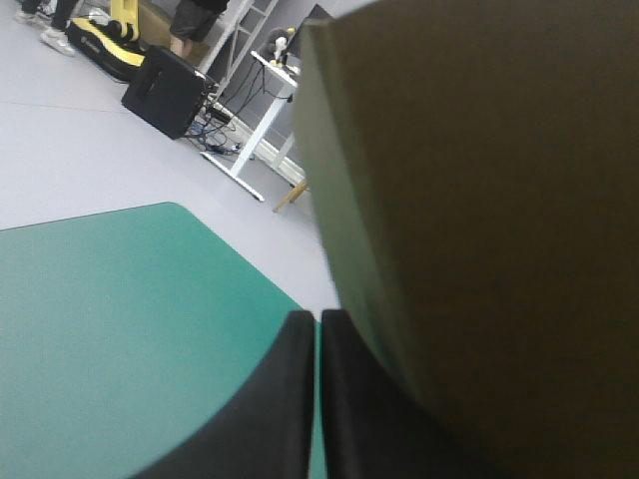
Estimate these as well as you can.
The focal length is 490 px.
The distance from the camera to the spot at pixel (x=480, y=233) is 3 inches.
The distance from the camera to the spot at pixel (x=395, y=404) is 3 inches.
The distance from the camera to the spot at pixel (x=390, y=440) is 3 inches.
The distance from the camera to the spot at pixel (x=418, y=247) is 3 inches.
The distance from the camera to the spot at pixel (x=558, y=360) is 3 inches.
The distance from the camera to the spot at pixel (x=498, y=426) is 3 inches.
